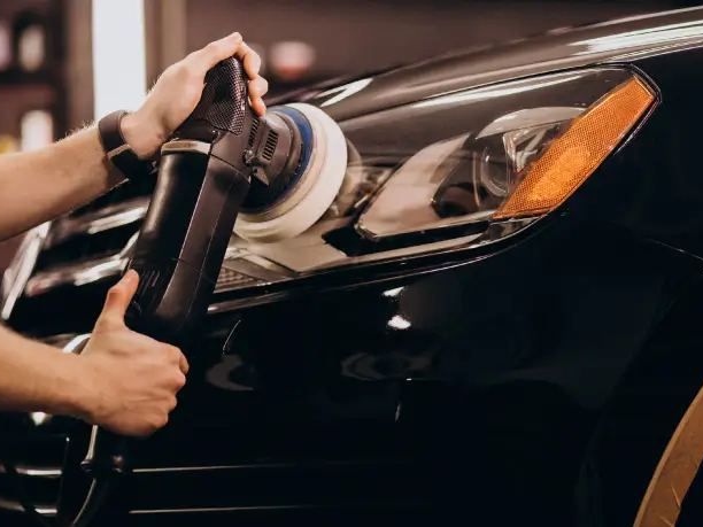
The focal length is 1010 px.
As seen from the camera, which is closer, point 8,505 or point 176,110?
point 176,110

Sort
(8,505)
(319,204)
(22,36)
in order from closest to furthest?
(319,204) → (8,505) → (22,36)

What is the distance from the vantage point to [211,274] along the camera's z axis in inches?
45.4

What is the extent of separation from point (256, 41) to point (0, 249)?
1623 mm

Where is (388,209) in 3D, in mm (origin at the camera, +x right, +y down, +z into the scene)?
(46, -66, 1241)

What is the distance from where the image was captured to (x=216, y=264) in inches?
45.6

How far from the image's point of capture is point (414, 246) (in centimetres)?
117

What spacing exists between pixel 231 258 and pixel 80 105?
397cm

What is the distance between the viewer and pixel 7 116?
17.2ft

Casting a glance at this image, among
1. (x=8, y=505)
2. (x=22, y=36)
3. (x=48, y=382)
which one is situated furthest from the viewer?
(x=22, y=36)

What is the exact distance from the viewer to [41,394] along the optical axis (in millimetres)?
1022

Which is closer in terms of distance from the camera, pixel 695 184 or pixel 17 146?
pixel 695 184

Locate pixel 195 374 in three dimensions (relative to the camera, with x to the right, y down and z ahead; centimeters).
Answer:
(-18, 13, 120)

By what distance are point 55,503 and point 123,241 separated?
0.41 meters

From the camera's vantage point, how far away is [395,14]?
515 centimetres

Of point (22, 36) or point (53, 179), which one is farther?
point (22, 36)

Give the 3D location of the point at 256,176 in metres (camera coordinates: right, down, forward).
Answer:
(-0.11, -0.10, 1.19)

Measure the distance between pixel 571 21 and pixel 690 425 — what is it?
14.8 feet

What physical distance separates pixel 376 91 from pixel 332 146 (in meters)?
0.24

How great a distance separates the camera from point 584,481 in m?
1.06

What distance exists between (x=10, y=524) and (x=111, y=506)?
40 centimetres

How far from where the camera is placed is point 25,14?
5.13 meters

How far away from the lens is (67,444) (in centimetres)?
125
